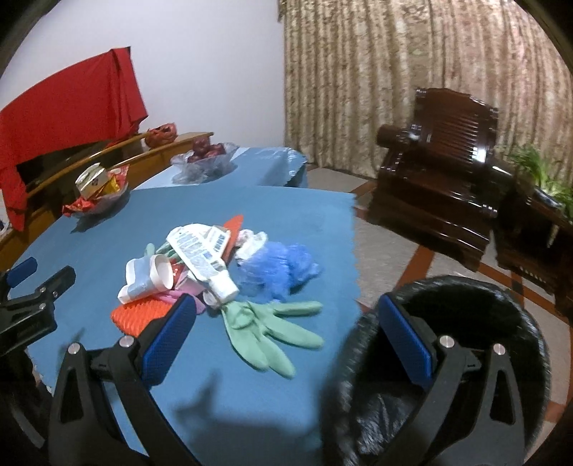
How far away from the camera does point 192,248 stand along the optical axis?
28.8 centimetres

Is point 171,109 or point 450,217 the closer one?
point 450,217

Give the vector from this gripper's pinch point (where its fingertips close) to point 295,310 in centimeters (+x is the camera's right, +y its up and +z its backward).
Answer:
(0.9, -5.8, -13.4)

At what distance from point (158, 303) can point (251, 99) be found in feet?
7.582

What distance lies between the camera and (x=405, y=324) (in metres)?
0.082

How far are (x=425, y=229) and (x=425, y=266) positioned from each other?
22.8cm

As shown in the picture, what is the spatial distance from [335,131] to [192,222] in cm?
204.5

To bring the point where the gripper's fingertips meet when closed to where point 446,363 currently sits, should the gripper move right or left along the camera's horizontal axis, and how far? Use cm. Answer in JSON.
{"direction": "right", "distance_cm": 5.6}

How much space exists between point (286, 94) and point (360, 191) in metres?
1.529

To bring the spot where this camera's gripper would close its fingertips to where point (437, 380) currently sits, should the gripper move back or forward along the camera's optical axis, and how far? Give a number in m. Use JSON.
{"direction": "back", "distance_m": 0.082}

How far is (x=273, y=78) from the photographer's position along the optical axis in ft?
6.692

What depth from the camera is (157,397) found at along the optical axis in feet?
0.550

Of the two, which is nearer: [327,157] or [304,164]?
[304,164]

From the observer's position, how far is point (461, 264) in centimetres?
96.7

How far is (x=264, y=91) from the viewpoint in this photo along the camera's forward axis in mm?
2042

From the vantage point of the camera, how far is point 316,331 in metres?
0.252

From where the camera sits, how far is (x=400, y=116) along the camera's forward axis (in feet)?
5.092

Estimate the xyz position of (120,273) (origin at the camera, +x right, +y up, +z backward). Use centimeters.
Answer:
(-33.7, -7.8, -34.3)

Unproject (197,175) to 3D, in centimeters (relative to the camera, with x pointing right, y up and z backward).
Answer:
(-32.1, 21.1, -71.9)

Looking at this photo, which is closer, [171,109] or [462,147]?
[462,147]

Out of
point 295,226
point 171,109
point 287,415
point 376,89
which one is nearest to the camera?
point 287,415

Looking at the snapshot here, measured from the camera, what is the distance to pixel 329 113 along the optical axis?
2.017 meters

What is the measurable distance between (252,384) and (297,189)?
1.539ft

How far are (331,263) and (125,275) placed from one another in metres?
0.393

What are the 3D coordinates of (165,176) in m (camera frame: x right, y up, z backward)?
(-0.534, 0.253, -0.835)

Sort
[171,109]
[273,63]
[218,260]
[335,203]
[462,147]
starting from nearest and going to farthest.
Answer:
[218,260], [335,203], [462,147], [171,109], [273,63]

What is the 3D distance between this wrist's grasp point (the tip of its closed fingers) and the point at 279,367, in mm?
130
